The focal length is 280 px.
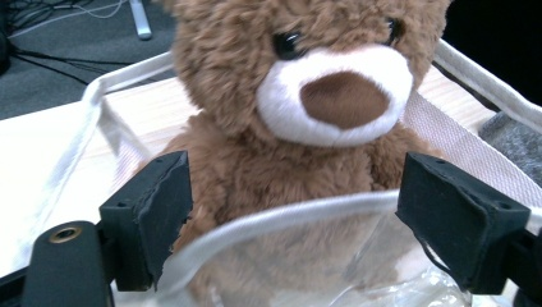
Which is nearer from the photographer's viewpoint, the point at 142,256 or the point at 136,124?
the point at 142,256

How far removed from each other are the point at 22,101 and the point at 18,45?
45.9 cm

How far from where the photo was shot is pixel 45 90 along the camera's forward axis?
1.286m

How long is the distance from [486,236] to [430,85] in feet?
1.560

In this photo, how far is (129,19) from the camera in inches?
65.49

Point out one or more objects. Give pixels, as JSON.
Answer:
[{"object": "bear", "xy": [301, 128]}]

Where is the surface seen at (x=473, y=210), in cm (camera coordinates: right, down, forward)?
(4.8, 1.3, 6.5)

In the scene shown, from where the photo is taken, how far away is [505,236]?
62mm

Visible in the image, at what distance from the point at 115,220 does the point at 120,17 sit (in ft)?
6.635

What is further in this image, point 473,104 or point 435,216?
point 473,104

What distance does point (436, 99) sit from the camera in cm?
44.2

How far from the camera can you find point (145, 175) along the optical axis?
0.257ft

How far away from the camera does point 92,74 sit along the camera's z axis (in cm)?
136.6

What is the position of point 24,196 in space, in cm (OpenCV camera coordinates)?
(-26.5, 4.6, 29.7)

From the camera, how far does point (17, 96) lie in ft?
4.106

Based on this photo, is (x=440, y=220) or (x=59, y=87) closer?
(x=440, y=220)

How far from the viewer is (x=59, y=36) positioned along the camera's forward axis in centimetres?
152.8
